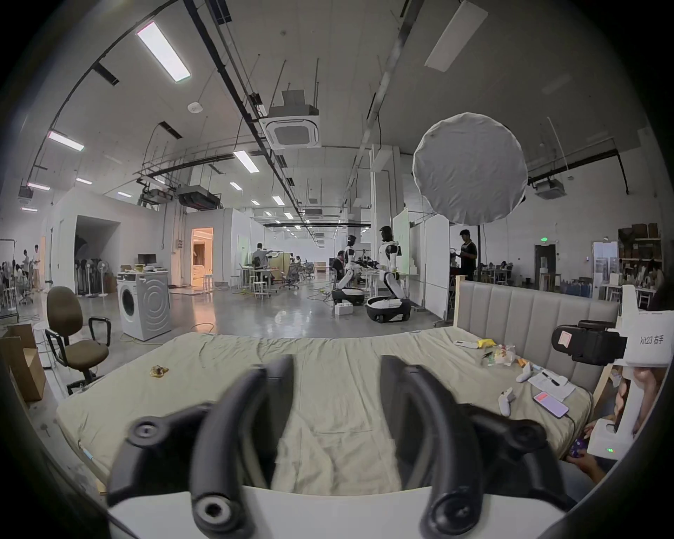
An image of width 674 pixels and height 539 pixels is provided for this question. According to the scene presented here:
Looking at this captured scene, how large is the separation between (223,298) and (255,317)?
2202 millimetres

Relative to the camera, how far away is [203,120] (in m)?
3.892

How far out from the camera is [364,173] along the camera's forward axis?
23.990 feet

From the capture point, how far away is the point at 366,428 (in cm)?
46.0

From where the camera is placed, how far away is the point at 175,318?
2.812 meters

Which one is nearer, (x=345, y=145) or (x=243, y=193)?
(x=345, y=145)

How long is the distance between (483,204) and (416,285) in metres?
3.224

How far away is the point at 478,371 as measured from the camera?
675 millimetres

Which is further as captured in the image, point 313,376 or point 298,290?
point 298,290

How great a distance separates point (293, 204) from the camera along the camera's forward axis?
772.7 centimetres

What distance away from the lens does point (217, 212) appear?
6611mm

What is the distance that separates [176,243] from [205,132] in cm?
410.3

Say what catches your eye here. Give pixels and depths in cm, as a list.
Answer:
- staged bed (329,394): 64.5 cm

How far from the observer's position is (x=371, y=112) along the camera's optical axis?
357.5 centimetres

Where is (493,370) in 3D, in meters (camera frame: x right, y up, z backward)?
(0.710, -0.453, -0.651)

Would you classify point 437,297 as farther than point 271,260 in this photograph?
No

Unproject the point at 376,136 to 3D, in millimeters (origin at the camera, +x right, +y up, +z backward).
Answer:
(1255, 4276, -5372)

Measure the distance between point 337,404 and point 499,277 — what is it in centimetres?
717.9
